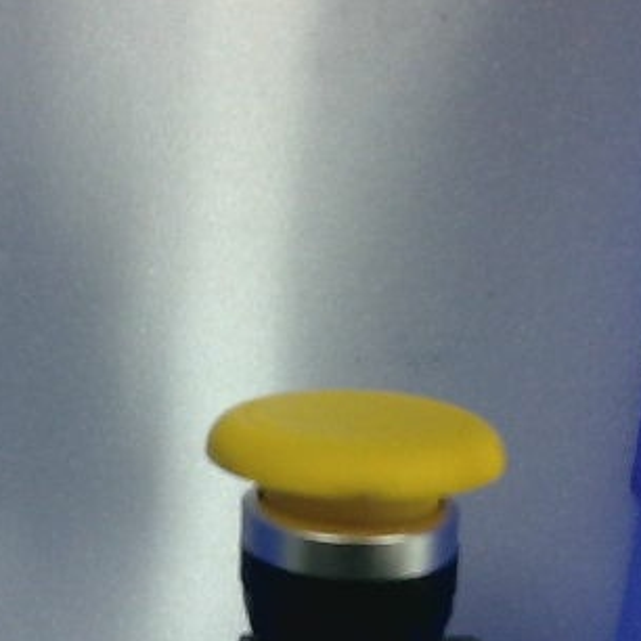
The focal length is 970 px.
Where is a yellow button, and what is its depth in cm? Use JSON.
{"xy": [344, 459], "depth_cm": 13.3}
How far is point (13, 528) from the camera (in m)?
0.208
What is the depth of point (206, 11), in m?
0.190
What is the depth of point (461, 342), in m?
0.205
